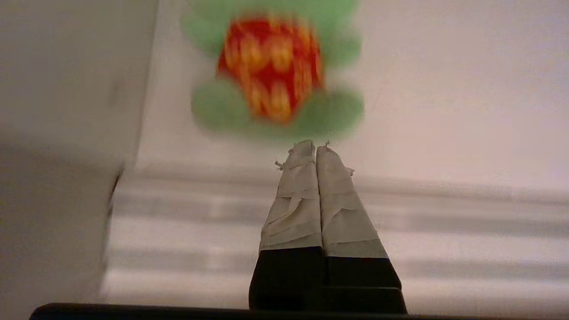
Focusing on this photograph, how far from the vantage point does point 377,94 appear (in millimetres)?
233

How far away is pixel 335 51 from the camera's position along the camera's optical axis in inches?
9.09

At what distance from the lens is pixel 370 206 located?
0.739ft

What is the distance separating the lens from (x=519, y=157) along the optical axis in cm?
25.0

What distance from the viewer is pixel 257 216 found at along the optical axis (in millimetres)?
211

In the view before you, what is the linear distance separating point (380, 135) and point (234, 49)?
5.09 inches

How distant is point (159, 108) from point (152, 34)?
0.051 meters

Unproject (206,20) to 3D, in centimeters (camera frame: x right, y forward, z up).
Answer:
(-5.8, 21.5, 10.7)

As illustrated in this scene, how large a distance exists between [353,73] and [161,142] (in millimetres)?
156

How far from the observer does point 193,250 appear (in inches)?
8.11

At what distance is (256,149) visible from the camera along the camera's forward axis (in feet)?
0.700

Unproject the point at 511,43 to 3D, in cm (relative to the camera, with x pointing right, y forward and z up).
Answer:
(20.6, 26.0, 10.9)

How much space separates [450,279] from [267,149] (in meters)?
0.184

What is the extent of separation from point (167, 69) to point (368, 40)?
6.27 inches

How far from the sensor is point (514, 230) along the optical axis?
0.247 m

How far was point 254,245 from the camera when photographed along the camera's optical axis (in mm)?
210

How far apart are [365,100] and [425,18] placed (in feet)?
0.314

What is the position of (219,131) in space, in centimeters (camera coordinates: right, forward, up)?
(-4.7, 21.0, 2.3)
